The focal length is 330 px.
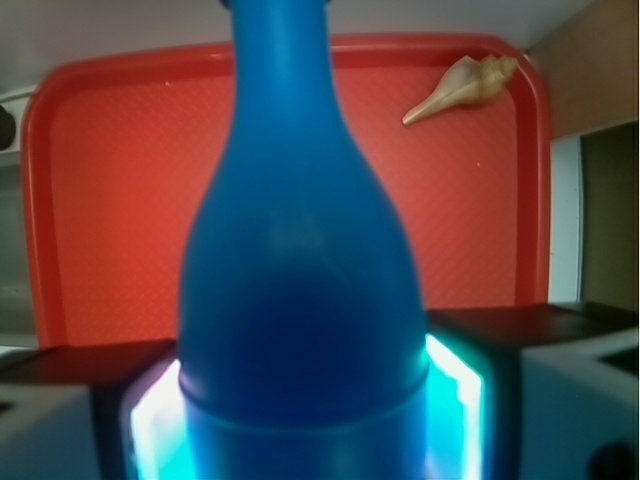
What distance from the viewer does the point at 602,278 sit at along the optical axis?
0.774ft

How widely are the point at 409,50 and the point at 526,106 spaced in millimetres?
98

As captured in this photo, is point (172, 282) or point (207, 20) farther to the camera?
point (172, 282)

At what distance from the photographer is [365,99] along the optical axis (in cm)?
24.7

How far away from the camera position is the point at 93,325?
0.886ft

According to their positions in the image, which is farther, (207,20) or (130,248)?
(130,248)

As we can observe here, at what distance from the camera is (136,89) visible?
25.2cm

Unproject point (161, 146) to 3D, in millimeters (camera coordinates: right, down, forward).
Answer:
(-112, -77, 255)

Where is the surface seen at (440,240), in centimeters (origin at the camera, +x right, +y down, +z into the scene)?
(10.6, -0.3, 25.4)

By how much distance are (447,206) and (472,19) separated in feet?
0.430

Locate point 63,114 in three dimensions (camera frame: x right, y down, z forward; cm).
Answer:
(-19.9, -10.8, 25.7)

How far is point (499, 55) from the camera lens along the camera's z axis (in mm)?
227

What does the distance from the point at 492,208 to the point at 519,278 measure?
0.196 ft

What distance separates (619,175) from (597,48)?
0.093m

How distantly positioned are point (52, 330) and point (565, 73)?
44.3cm

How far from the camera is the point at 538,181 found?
0.235 meters

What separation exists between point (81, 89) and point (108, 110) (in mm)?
31

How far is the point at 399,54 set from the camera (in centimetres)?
23.6

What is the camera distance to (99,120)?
256mm

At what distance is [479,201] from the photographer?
0.822 ft
